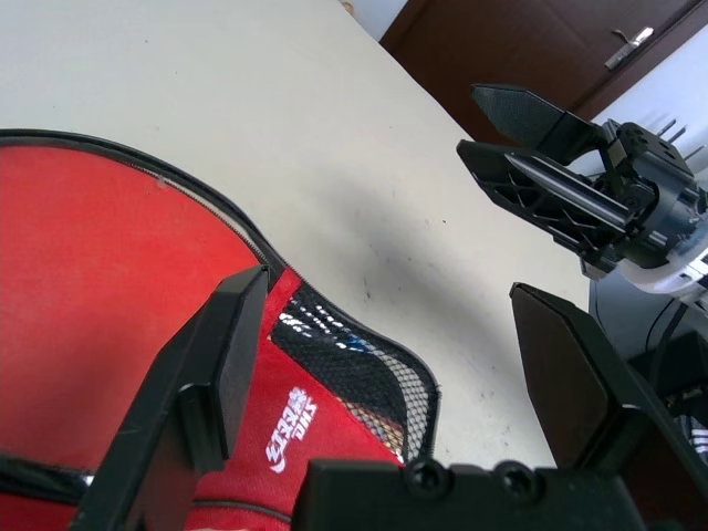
which of the spot at (138,158) and the spot at (559,477) does the camera see from farther away

spot at (138,158)

how far away is the spot at (668,196) from the camera in this shot
In cm, please.

22.1

What's the range from the camera to the spot at (350,409) in cm?

21.2

how far away is the spot at (104,219) from the camera in this shot
In cm, please.

19.2

How much distance separates the camera from the spot at (204,197) in cm?

23.9

How far off is the spot at (104,219) from the spot at (350,409) in cm?

14.2

